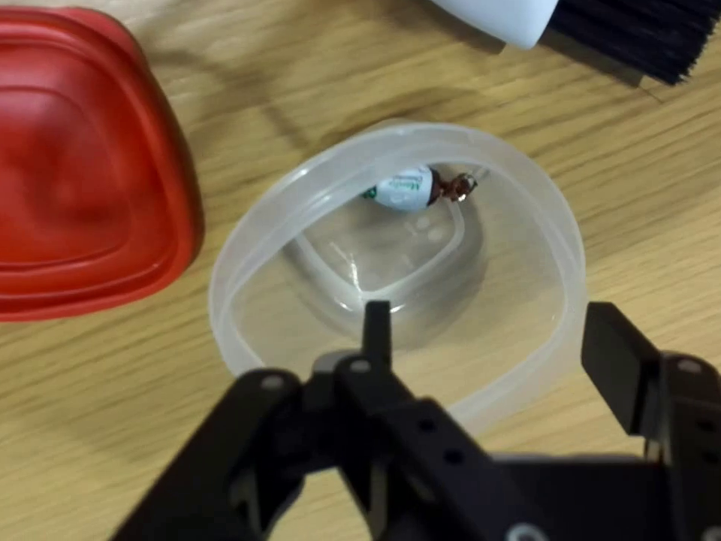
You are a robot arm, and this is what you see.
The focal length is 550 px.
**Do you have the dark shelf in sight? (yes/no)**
no

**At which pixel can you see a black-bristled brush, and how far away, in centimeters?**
(622, 26), 19.8 cm

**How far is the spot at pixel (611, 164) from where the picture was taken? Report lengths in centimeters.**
24.2 cm

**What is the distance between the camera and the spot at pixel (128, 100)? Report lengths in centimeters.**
19.1 cm

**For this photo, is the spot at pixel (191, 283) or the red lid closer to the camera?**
the red lid

